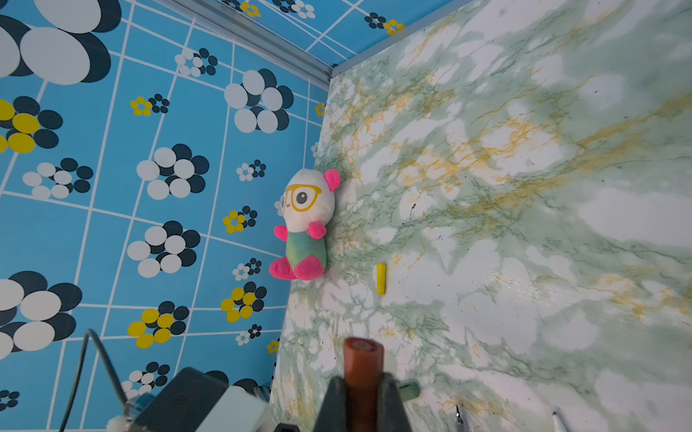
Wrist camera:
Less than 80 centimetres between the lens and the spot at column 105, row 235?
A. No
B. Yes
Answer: B
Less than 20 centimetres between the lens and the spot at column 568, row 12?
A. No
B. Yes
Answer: A
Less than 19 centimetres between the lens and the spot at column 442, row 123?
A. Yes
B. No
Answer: B
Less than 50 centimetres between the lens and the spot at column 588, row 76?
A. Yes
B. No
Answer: A
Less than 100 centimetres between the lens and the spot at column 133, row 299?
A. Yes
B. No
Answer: A
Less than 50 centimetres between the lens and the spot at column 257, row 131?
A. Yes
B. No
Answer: B
